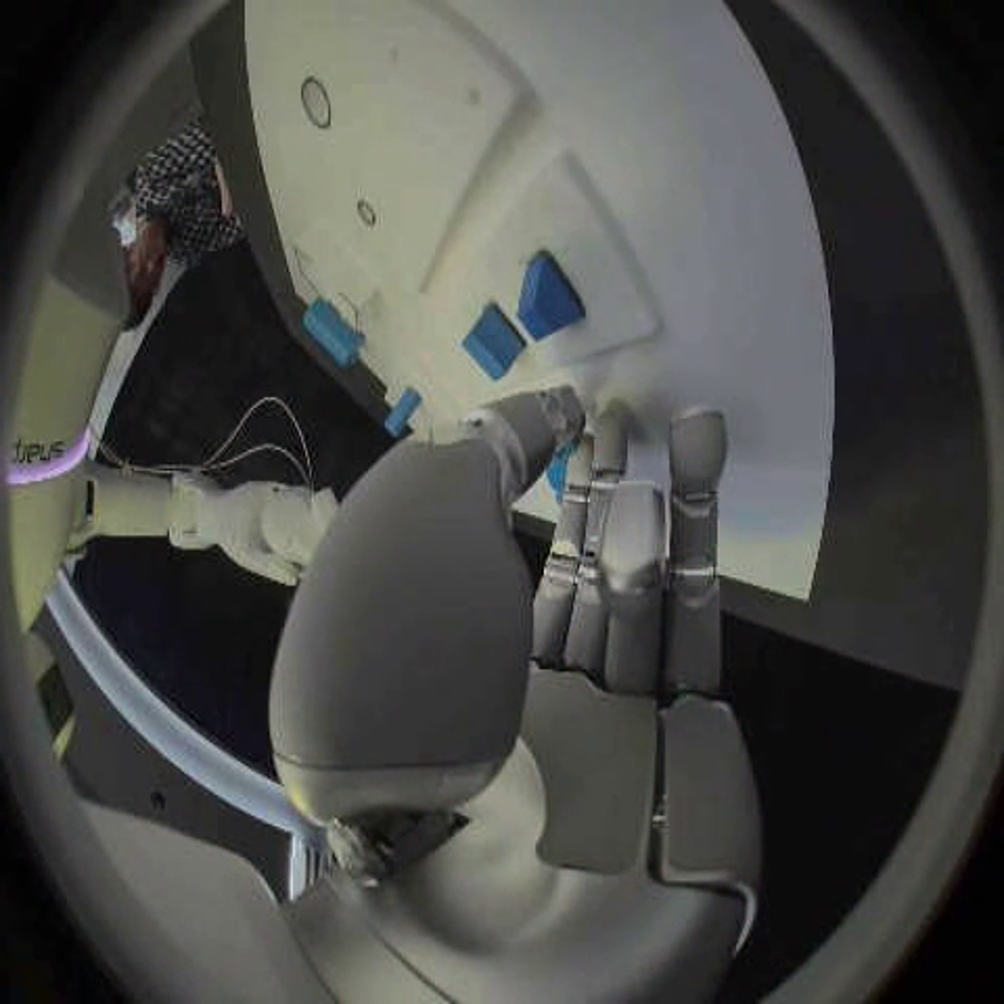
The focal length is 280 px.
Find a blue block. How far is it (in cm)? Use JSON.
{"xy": [549, 302], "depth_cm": 8.0}
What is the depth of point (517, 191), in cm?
7.0
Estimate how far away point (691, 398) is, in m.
0.092
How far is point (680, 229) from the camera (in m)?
0.053
